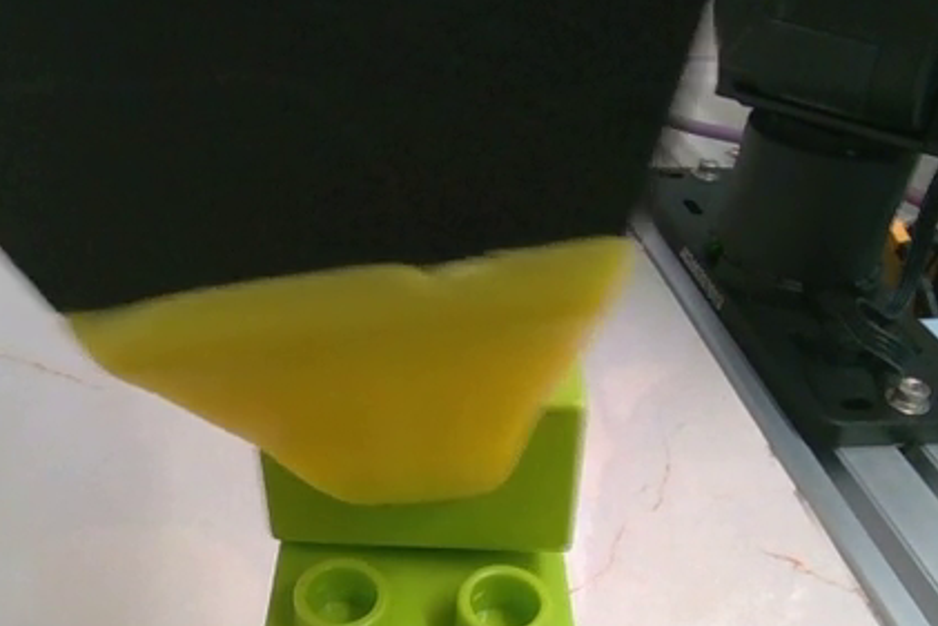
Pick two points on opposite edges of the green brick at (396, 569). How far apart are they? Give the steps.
Physical size ≈ 3.1 cm
Opposite edges: (275, 571), (566, 567)
Size in the image = sqrt((566 - 275)^2 + (571 - 567)^2) = 291 px
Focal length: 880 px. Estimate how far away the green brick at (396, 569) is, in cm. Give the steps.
Depth = focal length * physical size / size in the image = 880 * 3.1 / 291 = 9.4 cm
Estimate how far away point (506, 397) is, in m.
0.063
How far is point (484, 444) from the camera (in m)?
0.072
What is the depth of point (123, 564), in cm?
22.9
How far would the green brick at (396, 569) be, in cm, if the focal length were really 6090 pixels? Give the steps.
Depth = focal length * physical size / size in the image = 6090 * 3.1 / 291 = 64.9 cm
